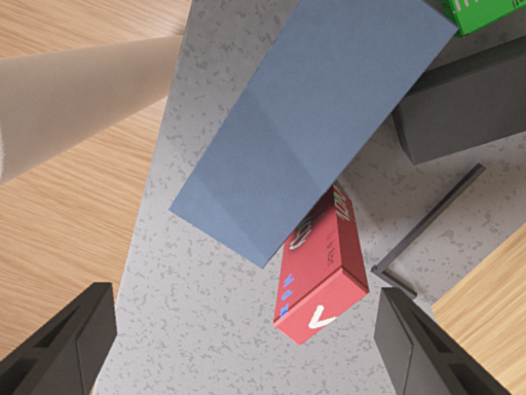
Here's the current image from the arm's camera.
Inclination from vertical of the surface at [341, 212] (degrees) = 0
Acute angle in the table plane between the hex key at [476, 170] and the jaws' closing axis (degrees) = 58
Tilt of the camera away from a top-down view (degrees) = 24
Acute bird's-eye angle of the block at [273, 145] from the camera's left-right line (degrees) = 57
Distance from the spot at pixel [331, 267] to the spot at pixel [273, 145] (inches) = 1.8
